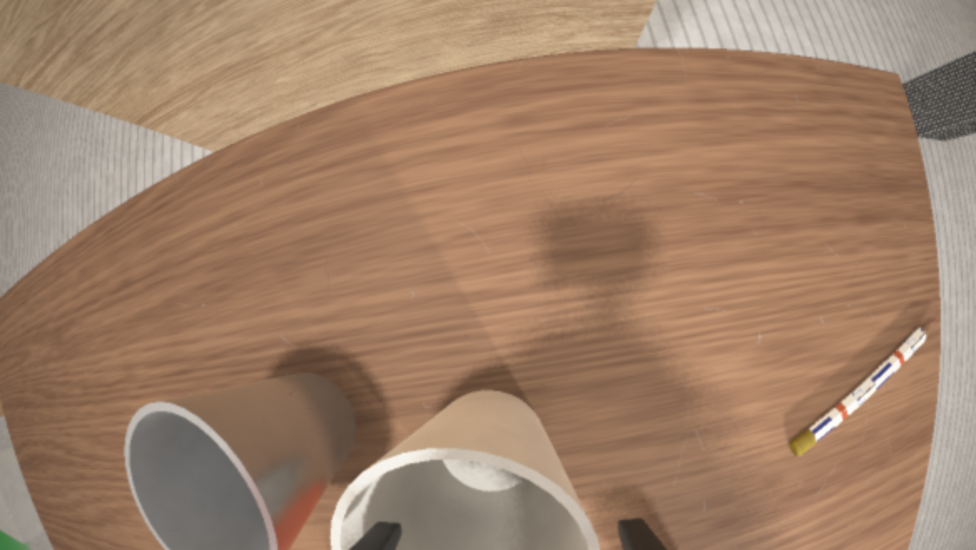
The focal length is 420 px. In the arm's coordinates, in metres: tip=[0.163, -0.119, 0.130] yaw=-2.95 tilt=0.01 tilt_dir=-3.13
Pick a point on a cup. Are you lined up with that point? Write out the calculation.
Cup: at (477, 532)
Where the gripper would land: (515, 428)
Gap right in the picture ≈ -0.018 m
Gap up in the picture ≈ -0.037 m
Picture right, in the arm's axes = (cos(yaw), sin(yaw)) = (cos(-2.95), sin(-2.95)) = (-0.982, -0.190)
Picture up, in the arm's axes = (-sin(yaw), cos(yaw)) = (0.190, -0.982)
Move = gap right × picture right + gap up × picture up = -0.018 × (-0.982, -0.190) + (-0.037) × (0.190, -0.982) = (0.011, 0.040) m
Goal = tip + move = (0.163, -0.119) + (0.011, 0.040) = (0.174, -0.079) m
Length of the move = √(0.011² + 0.040²) = 0.041 m
Lined up (within 0.02 m)? 0.041 ≥ 0.02, so no
